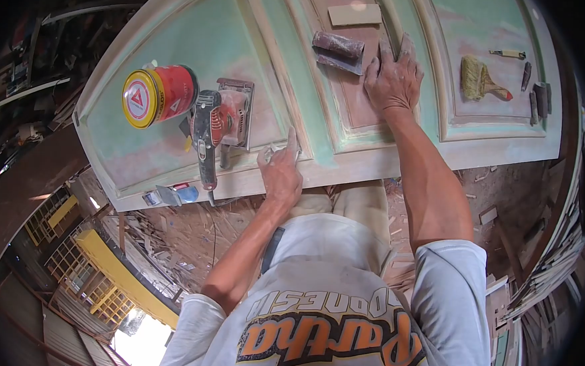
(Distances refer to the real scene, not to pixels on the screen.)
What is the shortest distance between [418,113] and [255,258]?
18.99 inches

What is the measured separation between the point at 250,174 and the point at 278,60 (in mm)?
321

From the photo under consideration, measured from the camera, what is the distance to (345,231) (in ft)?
1.698

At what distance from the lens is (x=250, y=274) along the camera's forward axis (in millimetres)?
401

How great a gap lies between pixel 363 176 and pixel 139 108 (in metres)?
0.578

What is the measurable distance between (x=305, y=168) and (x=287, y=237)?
18.9 cm

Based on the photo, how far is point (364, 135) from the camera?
465mm

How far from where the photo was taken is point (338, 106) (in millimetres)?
447

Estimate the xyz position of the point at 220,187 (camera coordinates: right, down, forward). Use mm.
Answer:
(-234, 12, 643)

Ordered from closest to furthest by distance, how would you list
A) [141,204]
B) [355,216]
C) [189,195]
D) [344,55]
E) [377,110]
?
[344,55], [377,110], [355,216], [189,195], [141,204]

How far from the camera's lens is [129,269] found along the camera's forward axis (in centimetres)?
179.4

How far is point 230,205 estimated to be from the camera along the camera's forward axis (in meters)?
1.744

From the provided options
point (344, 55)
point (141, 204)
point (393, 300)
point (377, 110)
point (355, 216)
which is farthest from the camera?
point (141, 204)

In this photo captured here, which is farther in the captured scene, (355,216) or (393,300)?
(355,216)

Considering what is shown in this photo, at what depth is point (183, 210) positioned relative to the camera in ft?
6.502

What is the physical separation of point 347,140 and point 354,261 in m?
0.296

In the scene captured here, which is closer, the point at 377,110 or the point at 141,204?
the point at 377,110

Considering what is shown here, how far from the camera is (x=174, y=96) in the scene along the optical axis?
1.295 feet

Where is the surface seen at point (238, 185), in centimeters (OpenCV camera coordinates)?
(-16.7, 0.7, 61.8)

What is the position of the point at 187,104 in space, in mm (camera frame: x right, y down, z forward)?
(-278, -215, 469)

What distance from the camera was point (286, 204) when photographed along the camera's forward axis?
1.440 feet

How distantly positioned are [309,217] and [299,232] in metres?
0.057

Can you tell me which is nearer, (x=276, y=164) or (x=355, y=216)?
(x=276, y=164)
